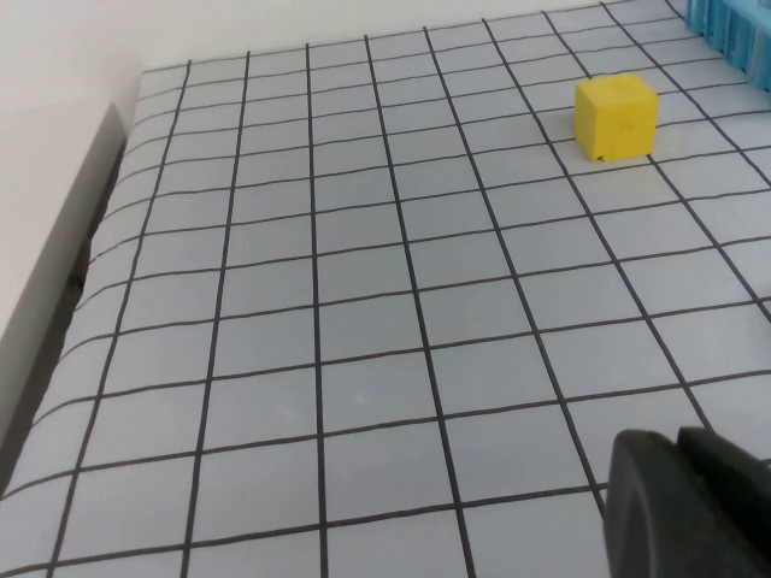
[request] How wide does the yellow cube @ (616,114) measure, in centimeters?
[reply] Roughly 5.0 centimeters.
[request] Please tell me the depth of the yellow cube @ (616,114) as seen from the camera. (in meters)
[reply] It's roughly 0.434 meters from the lens.
